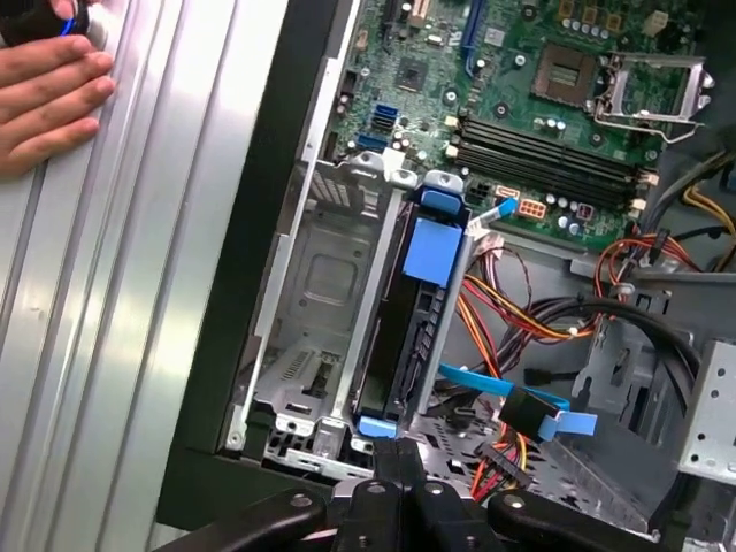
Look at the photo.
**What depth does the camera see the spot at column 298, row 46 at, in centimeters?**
About 18.4cm.

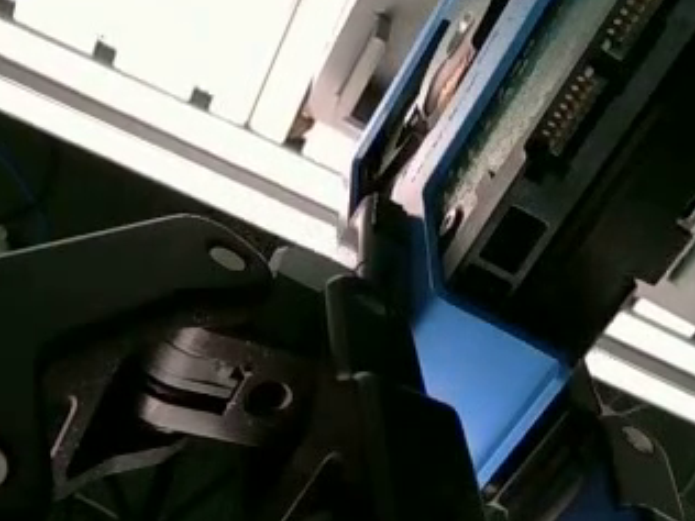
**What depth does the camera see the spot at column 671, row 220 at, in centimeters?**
About 11.6cm.

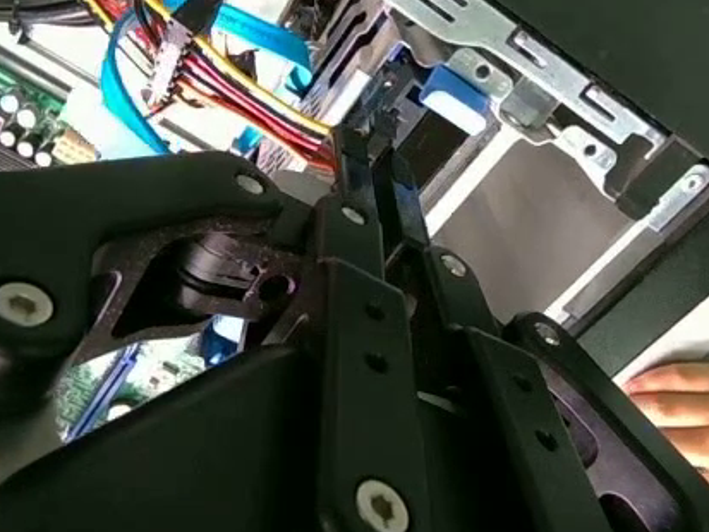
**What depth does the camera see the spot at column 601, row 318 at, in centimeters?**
About 18.5cm.

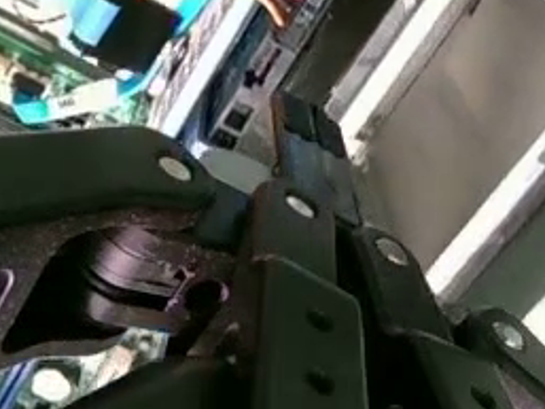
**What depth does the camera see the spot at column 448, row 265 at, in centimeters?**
About 22.2cm.

